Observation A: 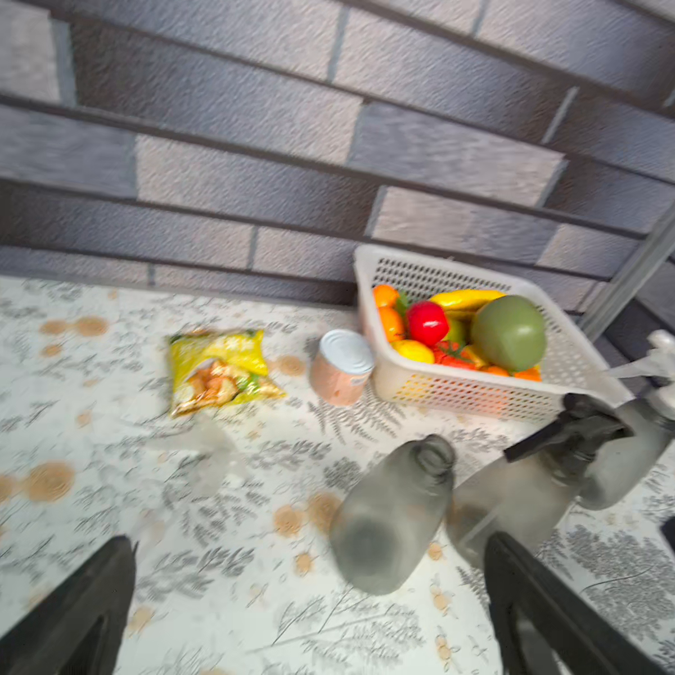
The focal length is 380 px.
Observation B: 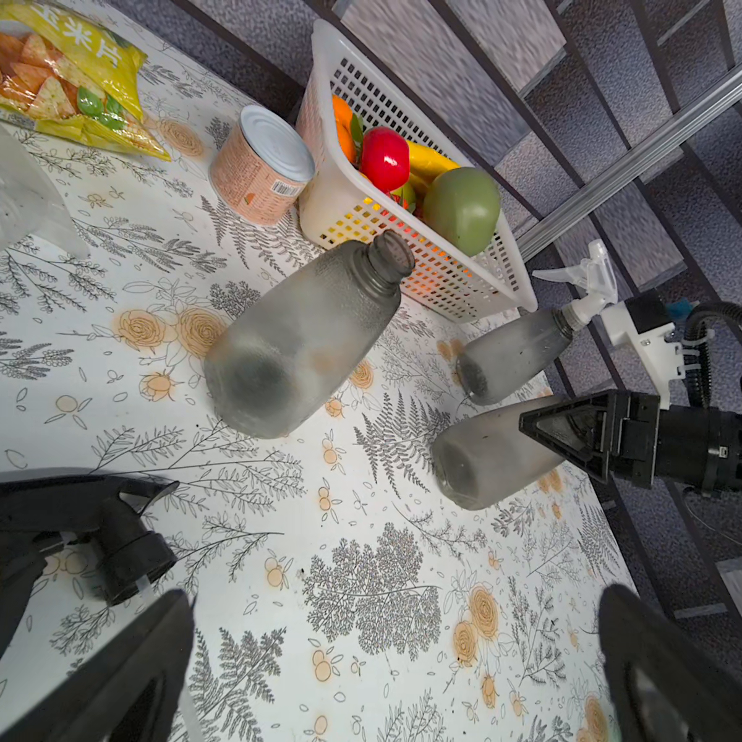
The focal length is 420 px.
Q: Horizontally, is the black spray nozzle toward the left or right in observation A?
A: Right.
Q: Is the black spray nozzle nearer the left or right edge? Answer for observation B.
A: Left.
